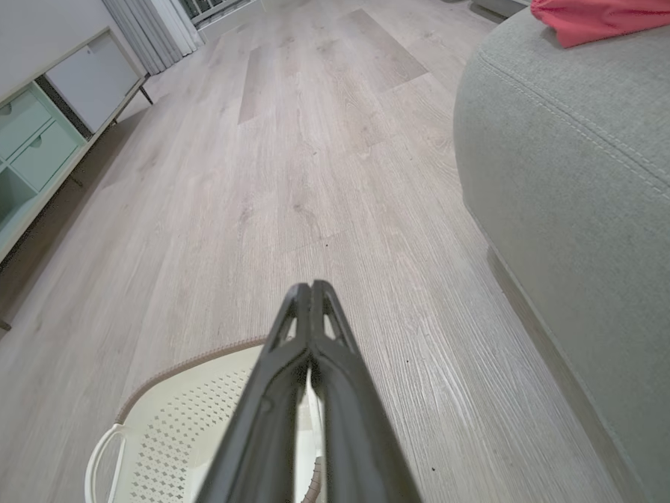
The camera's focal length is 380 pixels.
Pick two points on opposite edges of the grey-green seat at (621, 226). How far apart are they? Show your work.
Actual size ≈ 33.1 cm
Edges: (621, 37), (621, 450)
Apparent size = 450 − 37 = 413 px
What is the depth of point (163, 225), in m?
1.259
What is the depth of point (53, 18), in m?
2.520
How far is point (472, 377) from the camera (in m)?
0.516
